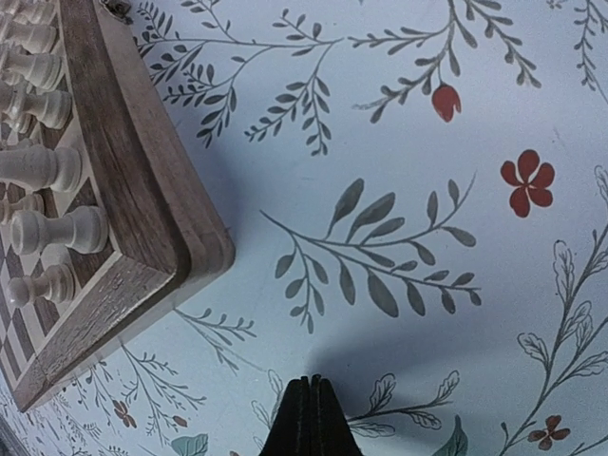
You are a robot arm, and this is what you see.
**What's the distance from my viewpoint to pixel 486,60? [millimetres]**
73 millimetres.

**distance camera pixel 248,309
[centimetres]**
10 centimetres.

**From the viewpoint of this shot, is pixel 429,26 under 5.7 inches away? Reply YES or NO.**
YES.

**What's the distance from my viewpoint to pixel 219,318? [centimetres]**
11 centimetres.

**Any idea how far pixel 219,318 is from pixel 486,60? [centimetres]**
12 centimetres.

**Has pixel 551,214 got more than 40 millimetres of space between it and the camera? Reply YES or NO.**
YES.

